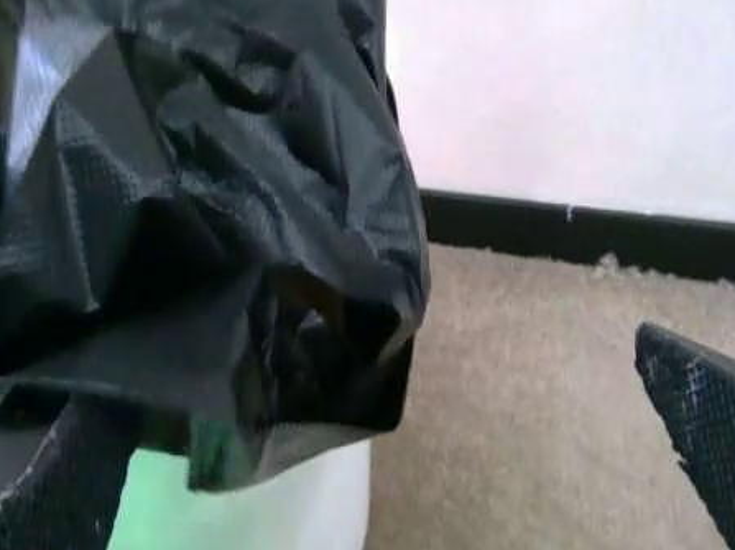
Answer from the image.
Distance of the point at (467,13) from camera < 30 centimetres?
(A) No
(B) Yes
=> (A)
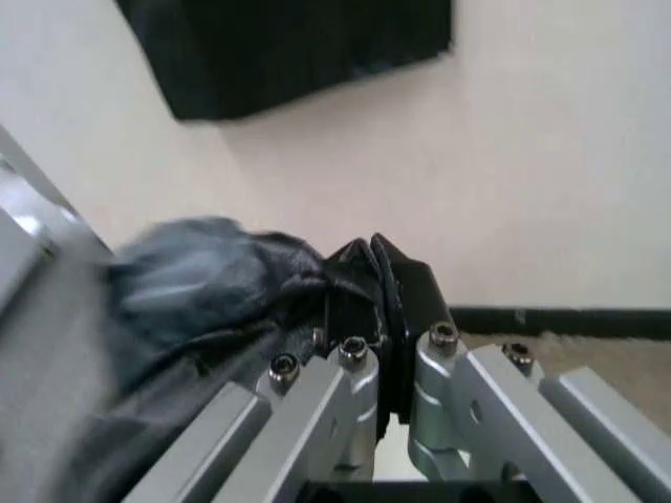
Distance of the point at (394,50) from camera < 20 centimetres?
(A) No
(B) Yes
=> (A)
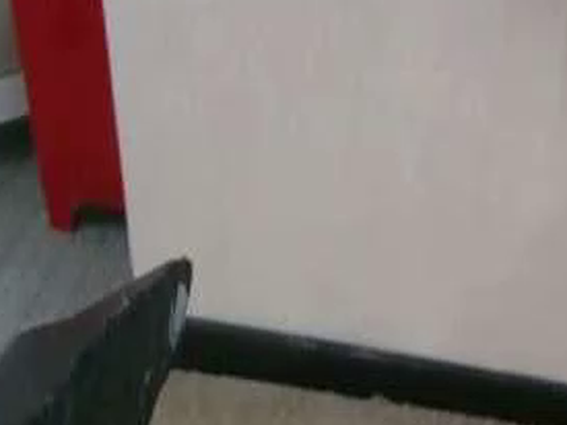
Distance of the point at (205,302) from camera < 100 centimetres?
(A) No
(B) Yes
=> (B)
